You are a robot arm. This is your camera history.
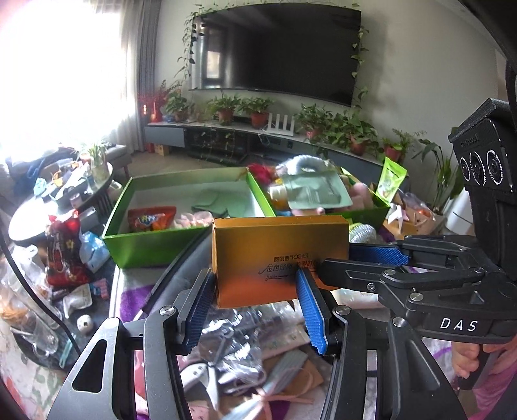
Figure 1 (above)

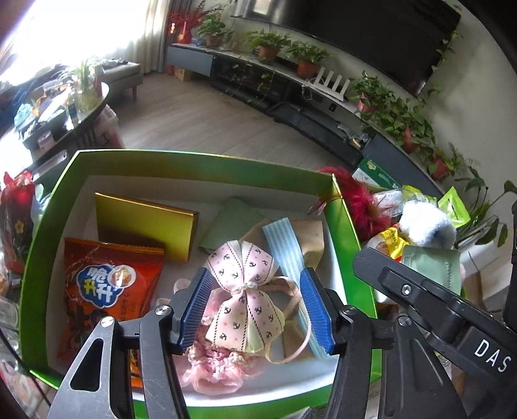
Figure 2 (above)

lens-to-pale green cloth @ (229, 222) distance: 19.1cm
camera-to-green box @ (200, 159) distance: 16.6cm
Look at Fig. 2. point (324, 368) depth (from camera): 14.5cm
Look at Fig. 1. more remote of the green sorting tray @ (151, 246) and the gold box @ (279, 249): The green sorting tray
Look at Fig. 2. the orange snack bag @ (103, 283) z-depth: 11.2cm
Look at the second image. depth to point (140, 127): 104.4cm
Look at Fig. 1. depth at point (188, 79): 166.4cm
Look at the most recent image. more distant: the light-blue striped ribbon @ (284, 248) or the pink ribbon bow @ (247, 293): The light-blue striped ribbon
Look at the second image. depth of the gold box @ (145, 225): 14.8cm
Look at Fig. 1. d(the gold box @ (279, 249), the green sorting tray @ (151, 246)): 22.0cm
